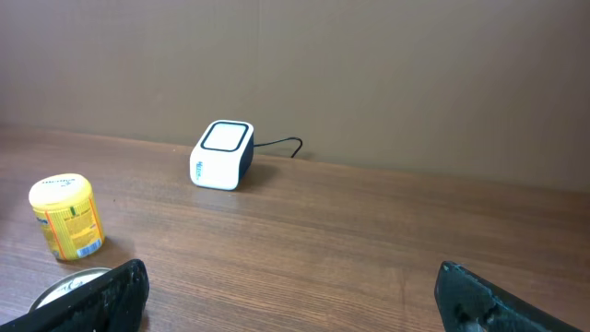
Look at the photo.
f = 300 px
If the robot picked up the white scanner, would it need to carry it left or right to reach the silver tin can @ (64, 285)? left
Tell me whether the silver tin can @ (64, 285) has to head closer to the camera or farther from the camera to reach the white scanner. farther
Which horizontal direction in the frame leads the white scanner to the small yellow can @ (64, 217)? left
Answer down or up: on screen, which way is the silver tin can @ (64, 285) from the white scanner? down
